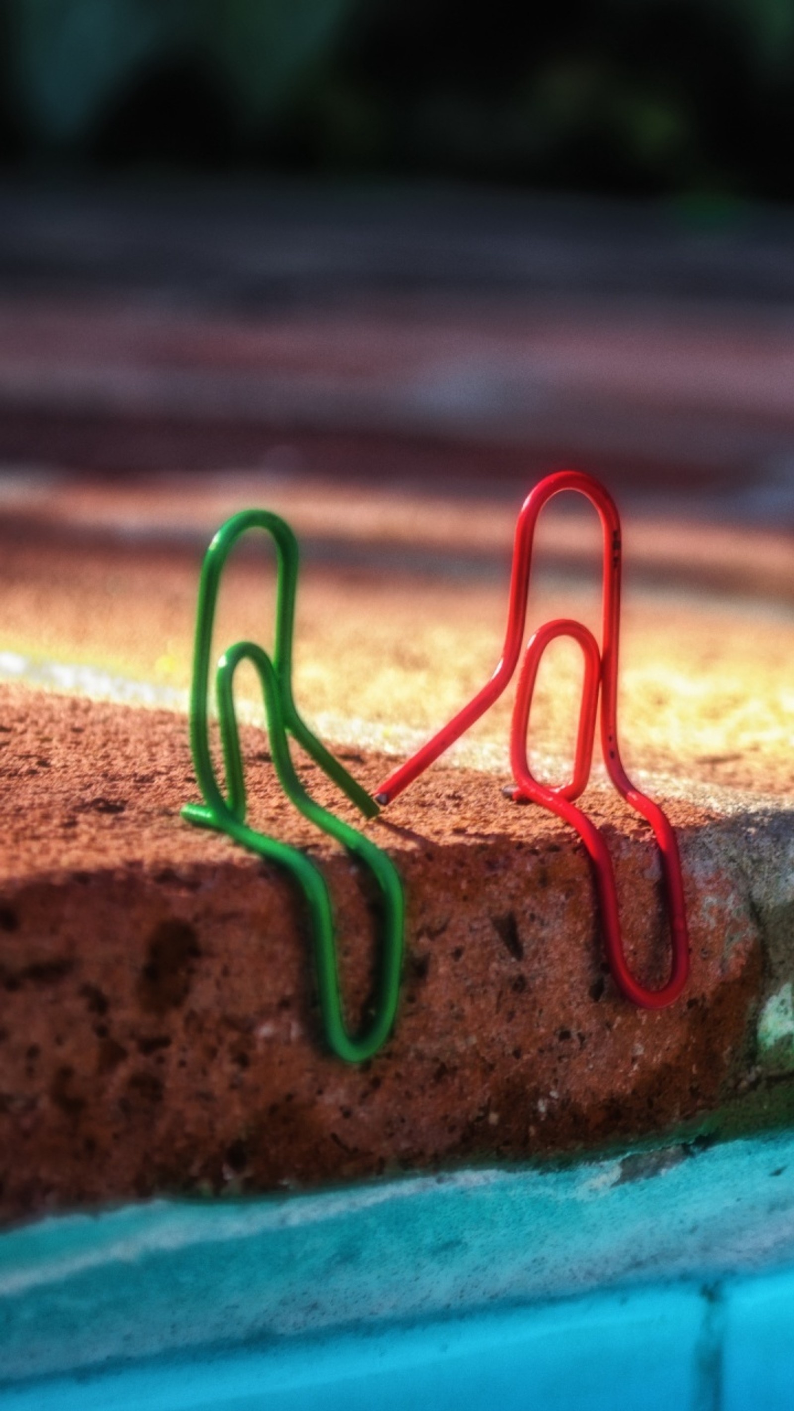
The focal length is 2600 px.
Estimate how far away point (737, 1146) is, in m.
0.14
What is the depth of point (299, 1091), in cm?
13.0
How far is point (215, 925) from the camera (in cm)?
12.8
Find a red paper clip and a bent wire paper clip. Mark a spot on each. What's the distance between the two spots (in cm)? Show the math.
Red paper clip: at (587, 733), depth ~ 14.1 cm
Bent wire paper clip: at (288, 781), depth ~ 13.6 cm
Offset in the image plane ~ 1.6 cm
Depth offset = 14.1 - 13.6 = 0.5 cm
Total distance = sqrt(offset in the image plane**2 + depth offset**2) = sqrt(1.6**2 + 0.5**2) = 1.7 cm
